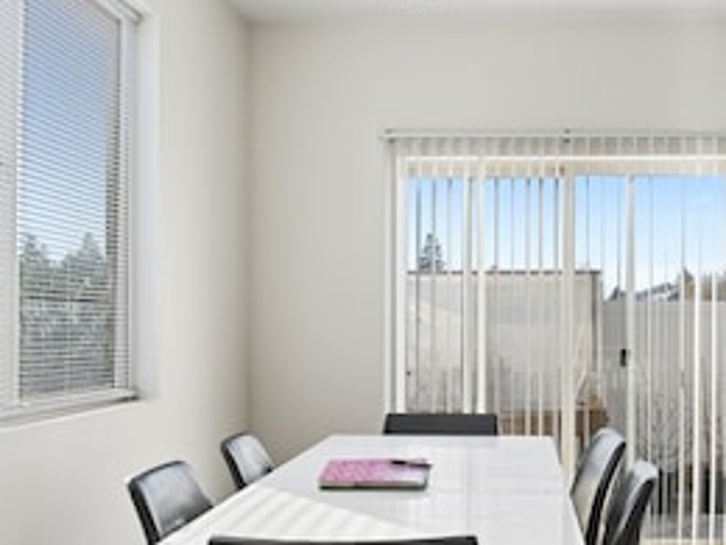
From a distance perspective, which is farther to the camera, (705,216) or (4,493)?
(705,216)

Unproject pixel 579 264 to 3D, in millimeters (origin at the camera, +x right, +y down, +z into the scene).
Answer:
(1079, -42, 4587)

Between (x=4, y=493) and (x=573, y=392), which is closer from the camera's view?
(x=4, y=493)

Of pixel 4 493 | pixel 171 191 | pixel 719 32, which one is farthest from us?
pixel 719 32

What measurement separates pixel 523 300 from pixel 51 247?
2.29 metres

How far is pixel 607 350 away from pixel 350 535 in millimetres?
2957

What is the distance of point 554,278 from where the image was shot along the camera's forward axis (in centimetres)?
459

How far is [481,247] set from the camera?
15.3 ft

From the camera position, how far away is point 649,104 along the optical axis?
456cm

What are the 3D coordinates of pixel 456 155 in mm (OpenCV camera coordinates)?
(478, -577, 4715)

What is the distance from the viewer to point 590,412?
4.53 meters

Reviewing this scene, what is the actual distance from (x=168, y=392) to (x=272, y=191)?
1.45 m

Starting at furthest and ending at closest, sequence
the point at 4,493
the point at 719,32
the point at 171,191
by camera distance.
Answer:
the point at 719,32
the point at 171,191
the point at 4,493

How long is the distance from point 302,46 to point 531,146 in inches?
49.0

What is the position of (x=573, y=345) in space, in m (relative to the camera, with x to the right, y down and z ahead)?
(1.05, 0.36, 4.56)

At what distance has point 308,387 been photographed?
4778mm

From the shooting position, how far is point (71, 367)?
3219 millimetres

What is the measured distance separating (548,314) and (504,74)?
3.96ft

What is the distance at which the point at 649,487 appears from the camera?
207cm

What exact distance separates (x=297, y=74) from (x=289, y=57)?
92 mm

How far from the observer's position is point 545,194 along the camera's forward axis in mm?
4623

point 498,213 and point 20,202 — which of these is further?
point 498,213

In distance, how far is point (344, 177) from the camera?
4.81 m
